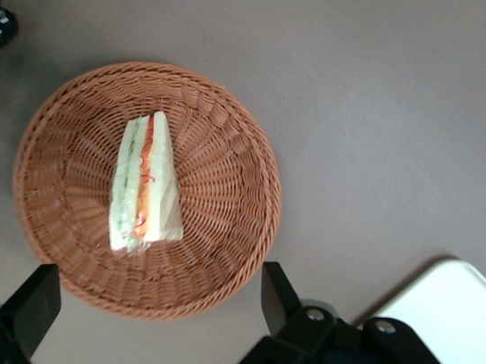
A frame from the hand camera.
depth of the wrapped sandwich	317 mm
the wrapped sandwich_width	64 mm
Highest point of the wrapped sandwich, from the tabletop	127 mm
